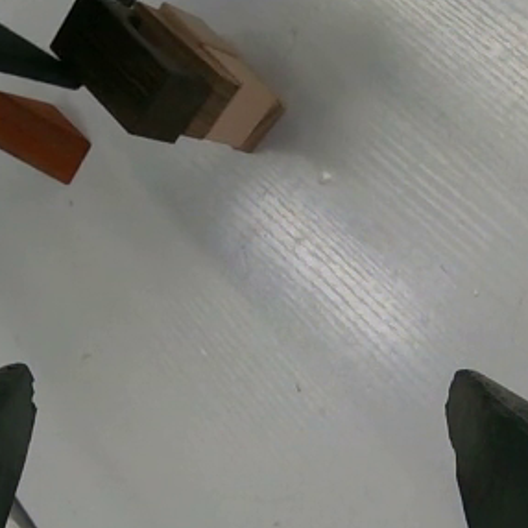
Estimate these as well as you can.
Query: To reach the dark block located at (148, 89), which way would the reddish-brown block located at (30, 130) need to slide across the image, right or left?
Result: right
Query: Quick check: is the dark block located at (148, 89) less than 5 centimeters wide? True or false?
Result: True.
